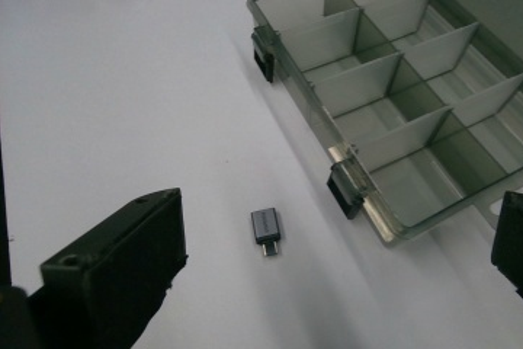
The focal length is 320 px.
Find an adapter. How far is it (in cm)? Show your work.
Position in the image: (266, 230)
Opposite edges: (262, 209), (271, 255)
Span in the image = √((271 - 262)² + (255 - 209)²) = 47 px
Actual span ≈ 2.6 cm
Distance from the camera = focal length × actual span / span in the image = 320 × 2.6 / 47 = 17.7 cm
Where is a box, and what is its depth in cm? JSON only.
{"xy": [420, 102], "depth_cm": 19.8}
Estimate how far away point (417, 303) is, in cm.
16.9
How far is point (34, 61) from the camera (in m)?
0.250
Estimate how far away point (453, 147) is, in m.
0.186
